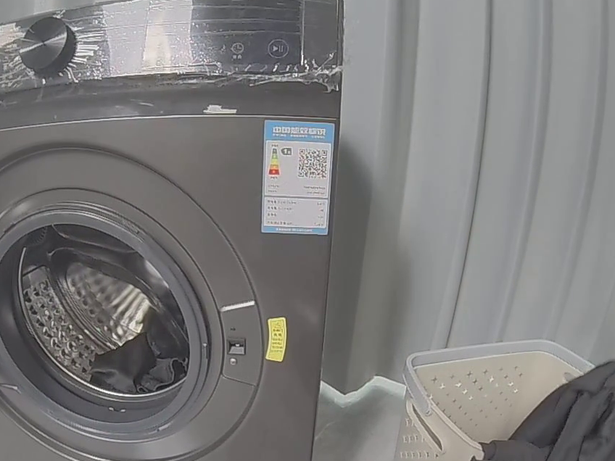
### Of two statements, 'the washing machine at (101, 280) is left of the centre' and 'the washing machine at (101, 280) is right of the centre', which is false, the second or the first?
the second

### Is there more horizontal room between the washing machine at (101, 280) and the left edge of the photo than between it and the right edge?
no

